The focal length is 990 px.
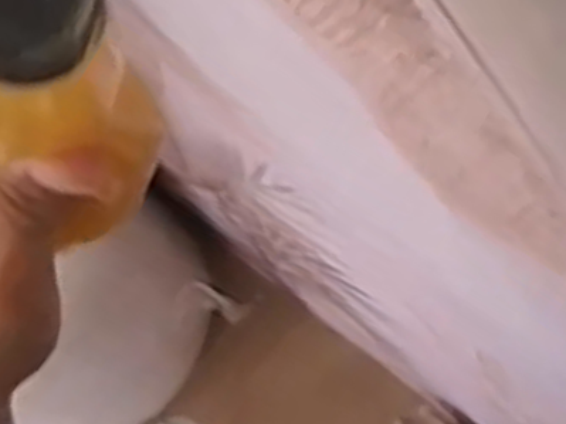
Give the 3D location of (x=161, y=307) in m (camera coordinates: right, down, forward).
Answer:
(-0.163, 0.134, 1.433)

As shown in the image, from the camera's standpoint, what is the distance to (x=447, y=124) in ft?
1.58

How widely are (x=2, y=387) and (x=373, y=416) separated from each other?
1207 mm

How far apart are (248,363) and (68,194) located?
1337mm

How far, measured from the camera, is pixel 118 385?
1.48 metres

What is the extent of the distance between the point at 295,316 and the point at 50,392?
1.267 ft

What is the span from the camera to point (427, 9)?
39.6 centimetres

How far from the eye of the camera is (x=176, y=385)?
1584 mm

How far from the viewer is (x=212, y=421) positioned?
158.0 cm

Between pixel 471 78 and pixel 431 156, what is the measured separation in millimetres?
115

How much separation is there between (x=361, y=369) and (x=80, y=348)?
41.0 cm

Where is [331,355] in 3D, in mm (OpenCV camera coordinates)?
(75, 222, 1546)

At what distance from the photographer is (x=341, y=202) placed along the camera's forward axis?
0.84 meters

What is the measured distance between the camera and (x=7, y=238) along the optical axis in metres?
0.29

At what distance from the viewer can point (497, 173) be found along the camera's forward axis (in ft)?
1.59

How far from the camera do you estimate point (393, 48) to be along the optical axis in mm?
463

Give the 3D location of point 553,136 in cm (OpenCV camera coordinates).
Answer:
(11.3, -3.2, 40.6)

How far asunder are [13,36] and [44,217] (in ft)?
0.37
